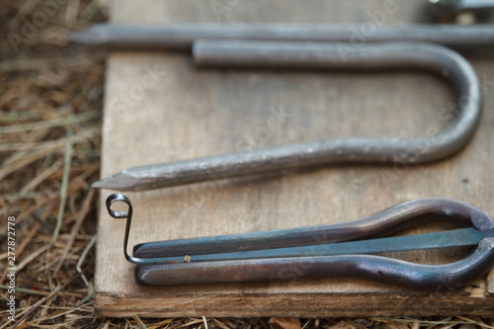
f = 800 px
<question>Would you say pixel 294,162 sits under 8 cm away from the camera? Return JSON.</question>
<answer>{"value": false}</answer>
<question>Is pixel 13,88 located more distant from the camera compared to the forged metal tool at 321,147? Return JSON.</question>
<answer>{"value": true}</answer>
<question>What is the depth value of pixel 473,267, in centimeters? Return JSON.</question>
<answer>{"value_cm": 14}</answer>
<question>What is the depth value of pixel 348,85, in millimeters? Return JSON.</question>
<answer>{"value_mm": 179}</answer>
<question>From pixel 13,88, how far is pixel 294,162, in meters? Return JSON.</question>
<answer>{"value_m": 0.07}</answer>
